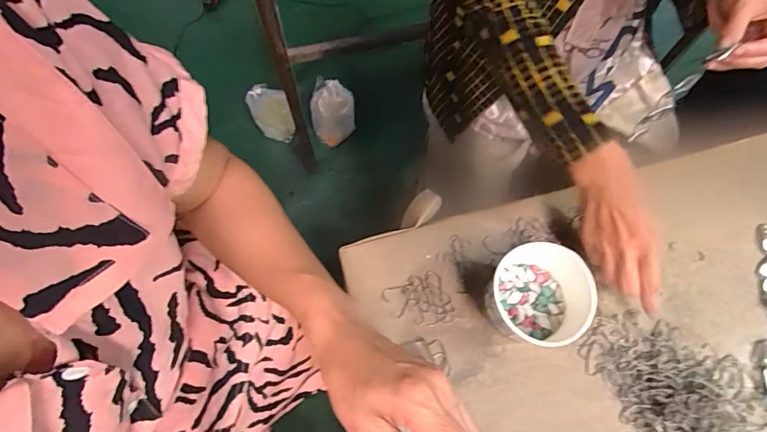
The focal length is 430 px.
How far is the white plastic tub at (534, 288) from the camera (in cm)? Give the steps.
Opposite edges: (485, 297), (598, 297)
Physical size ≈ 11.3 cm
Size in pixels = 598 − 485 = 113 px
Distance from the camera = focal length × physical size ÷ size in pixels = 430 × 11.3 ÷ 113 = 43.0 cm
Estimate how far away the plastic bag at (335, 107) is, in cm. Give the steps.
Opposite edges: (331, 79), (333, 146)
Physical size ≈ 21.5 cm
Size in pixels = √((333 − 331)² + (146 − 79)²) = 67 px
Distance from the camera = focal length × physical size ÷ size in pixels = 430 × 21.5 ÷ 67 = 138.0 cm
